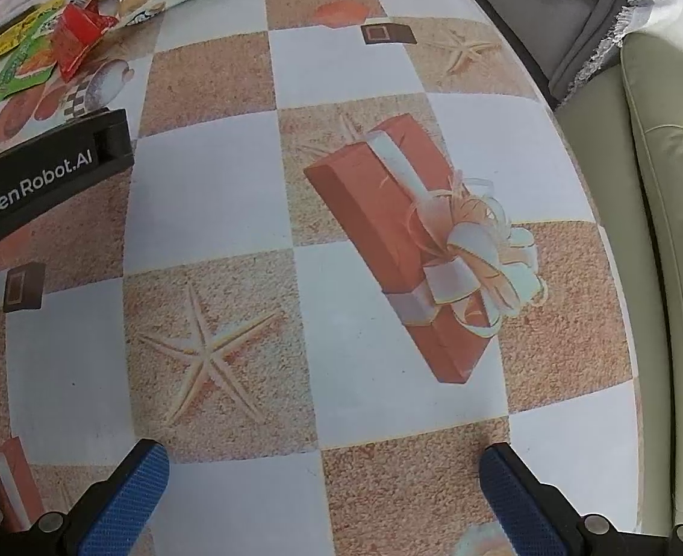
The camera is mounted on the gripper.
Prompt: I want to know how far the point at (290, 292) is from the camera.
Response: Looks like 35.7 cm.

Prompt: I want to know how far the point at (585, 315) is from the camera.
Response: Looks like 36.5 cm.

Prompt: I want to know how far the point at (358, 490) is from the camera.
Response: Looks like 30.3 cm.

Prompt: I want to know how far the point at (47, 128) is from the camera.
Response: Looks like 42.1 cm.

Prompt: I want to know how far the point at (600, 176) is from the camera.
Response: Looks like 154.2 cm.

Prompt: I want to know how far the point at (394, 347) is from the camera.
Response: Looks like 34.6 cm.

